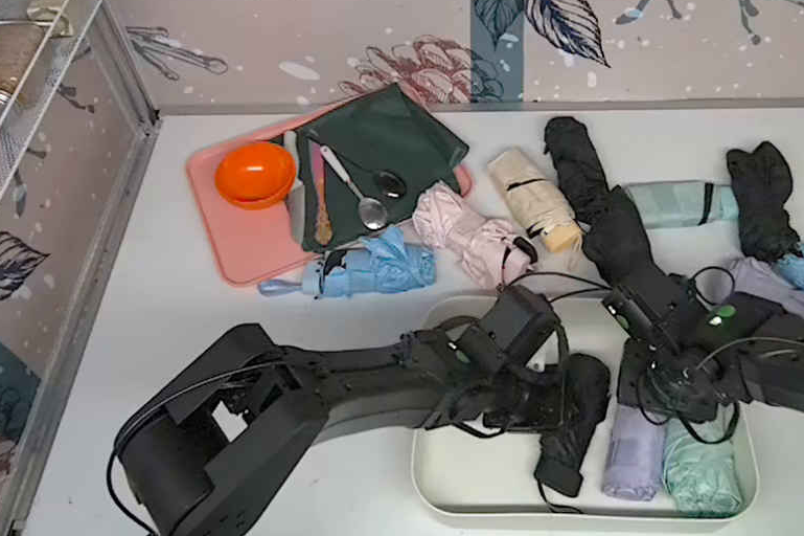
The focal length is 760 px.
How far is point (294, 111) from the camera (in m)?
1.247
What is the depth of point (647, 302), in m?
0.689
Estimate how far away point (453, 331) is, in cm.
73.1
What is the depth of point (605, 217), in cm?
104.0
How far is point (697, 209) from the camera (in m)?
1.064
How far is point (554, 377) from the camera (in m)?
0.797
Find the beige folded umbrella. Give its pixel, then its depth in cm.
(529, 197), 106.7 cm
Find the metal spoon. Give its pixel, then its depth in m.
(372, 213), 1.100 m
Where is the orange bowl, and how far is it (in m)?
(252, 176), 1.090 m
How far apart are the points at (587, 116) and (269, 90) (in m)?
0.523
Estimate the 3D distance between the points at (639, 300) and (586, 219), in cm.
38.1
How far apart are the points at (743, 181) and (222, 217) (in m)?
0.744
